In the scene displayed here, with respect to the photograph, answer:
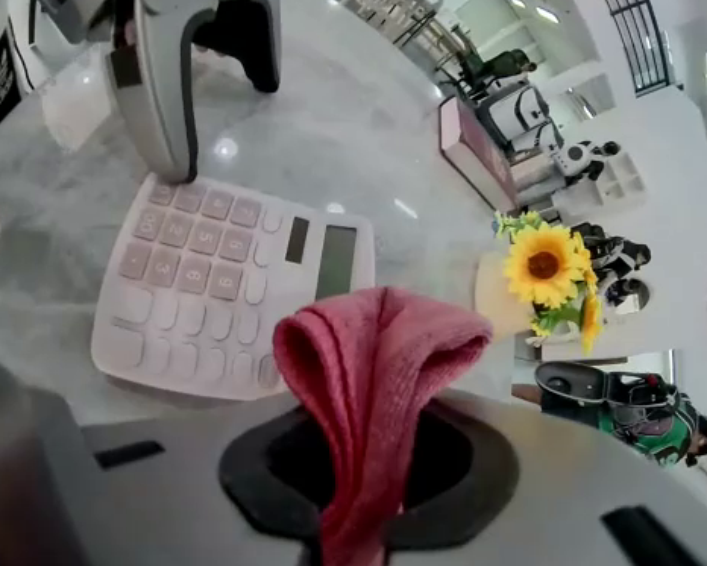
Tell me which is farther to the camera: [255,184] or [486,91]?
[486,91]

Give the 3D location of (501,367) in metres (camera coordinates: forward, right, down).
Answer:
(0.331, 0.248, 0.149)

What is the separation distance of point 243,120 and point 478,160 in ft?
1.14

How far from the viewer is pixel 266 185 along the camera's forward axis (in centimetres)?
16.4

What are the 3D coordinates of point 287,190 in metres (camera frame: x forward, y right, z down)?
(0.173, -0.054, -0.074)

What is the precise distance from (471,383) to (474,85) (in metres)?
3.72

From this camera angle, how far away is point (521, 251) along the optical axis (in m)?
0.24

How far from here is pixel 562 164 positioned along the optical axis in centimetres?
186.2

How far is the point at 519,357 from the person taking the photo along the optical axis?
2.09 m

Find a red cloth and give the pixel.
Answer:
(363, 389)

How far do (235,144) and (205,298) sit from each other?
0.402 feet

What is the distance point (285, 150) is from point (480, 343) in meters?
0.20

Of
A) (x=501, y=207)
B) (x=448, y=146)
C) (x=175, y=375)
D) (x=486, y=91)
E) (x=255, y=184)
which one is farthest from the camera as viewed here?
(x=486, y=91)

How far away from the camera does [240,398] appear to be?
0.11 meters

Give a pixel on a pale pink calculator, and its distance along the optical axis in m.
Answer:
[226, 292], 0.120 m

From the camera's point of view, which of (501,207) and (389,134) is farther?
(501,207)

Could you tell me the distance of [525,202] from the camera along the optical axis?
8.606 ft

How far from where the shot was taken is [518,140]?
287.1cm

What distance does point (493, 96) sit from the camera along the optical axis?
2.58 meters
